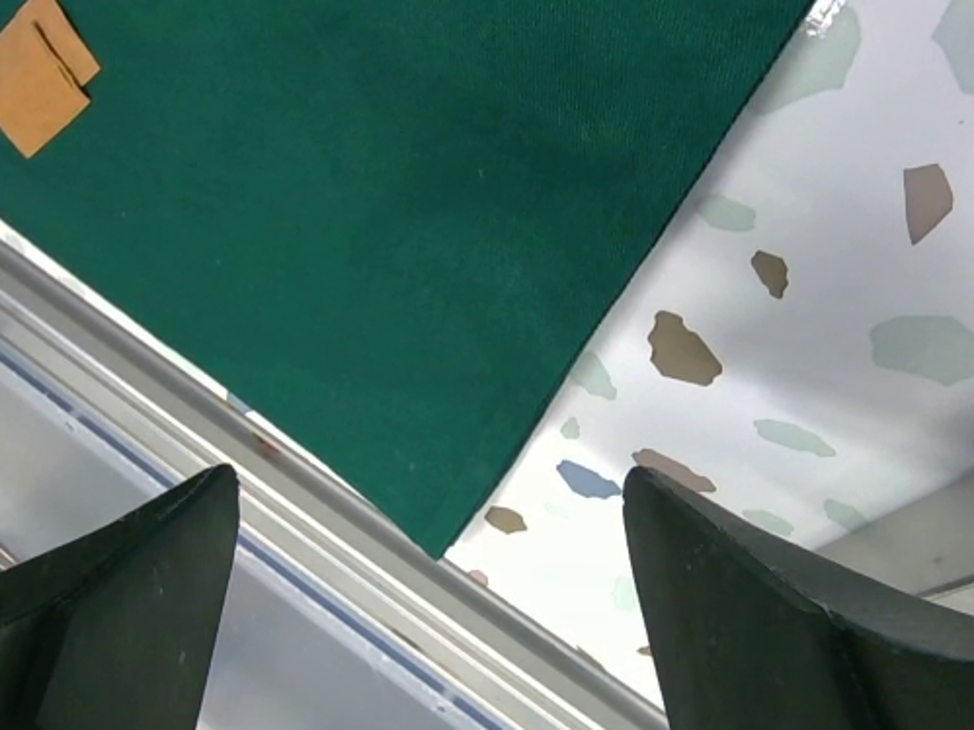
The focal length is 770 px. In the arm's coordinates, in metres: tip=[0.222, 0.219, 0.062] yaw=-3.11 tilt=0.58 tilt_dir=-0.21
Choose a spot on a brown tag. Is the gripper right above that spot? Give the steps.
Brown tag: pixel (34, 96)
Where the gripper would land: (550, 340)
Error right in the image ≈ -0.181 m
Error up in the image ≈ 0.020 m
Image right, in the arm's axes = (cos(yaw), sin(yaw)) = (cos(-3.11), sin(-3.11)) = (-1.000, -0.032)
Image up, in the arm's axes = (-sin(yaw), cos(yaw)) = (0.032, -1.000)
Move = error right · image right + error up · image up = -0.181 · (-1.000, -0.032) + 0.020 · (0.032, -1.000) = (0.182, -0.014) m
Goal = tip + move = (0.222, 0.219) + (0.182, -0.014) = (0.404, 0.205) m
Length of the move = √(0.182² + (-0.014)²) = 0.183 m
Lined up (within 0.02 m)? 0.183 ≥ 0.02, so no
